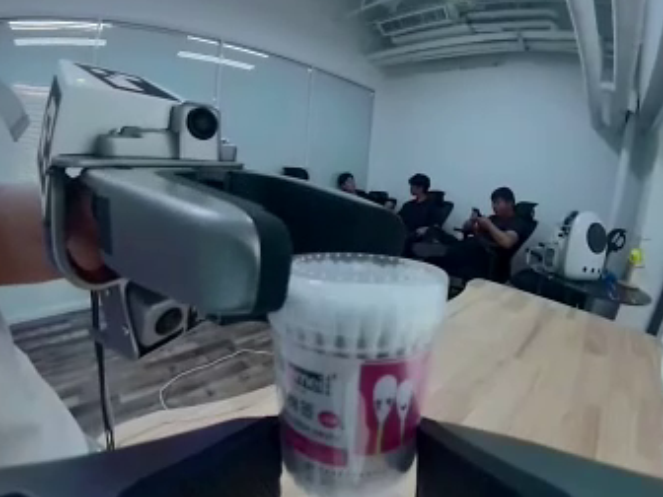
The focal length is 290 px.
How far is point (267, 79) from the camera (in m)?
2.70
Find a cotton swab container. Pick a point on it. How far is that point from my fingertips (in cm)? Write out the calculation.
Where the fingertips would meet: at (334, 414), depth ≈ 10.7 cm
Cotton swab container: at (360, 320), depth ≈ 7.2 cm
Forward = object depth - fingertip depth = 7.2 - 10.7 = -3.5 cm
Right of the fingertips ≈ 0.9 cm
Down from the fingertips ≈ -4.2 cm
Straight-line distance = √(forward² + right² + down²) = √((-3.5)² + 0.9² + (-4.2)²) = 5.5 cm
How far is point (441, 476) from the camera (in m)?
0.08
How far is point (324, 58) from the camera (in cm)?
307.2
